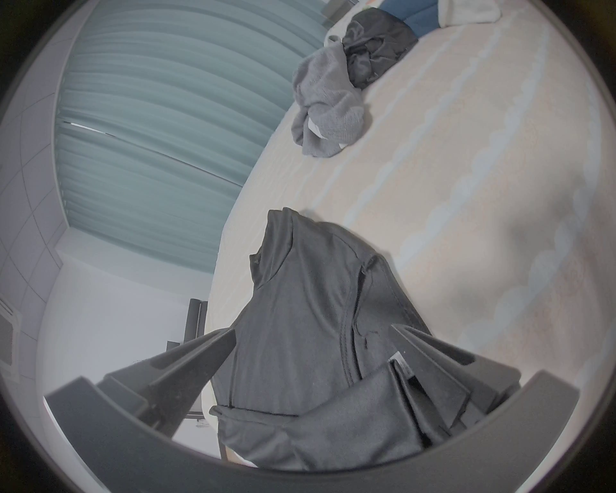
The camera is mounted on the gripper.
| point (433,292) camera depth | 0.096 meters |
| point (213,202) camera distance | 1.514 meters |
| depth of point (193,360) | 0.052 meters |
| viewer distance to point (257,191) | 0.645 meters |
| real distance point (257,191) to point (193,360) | 0.671 meters |
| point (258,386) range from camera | 0.221 meters |
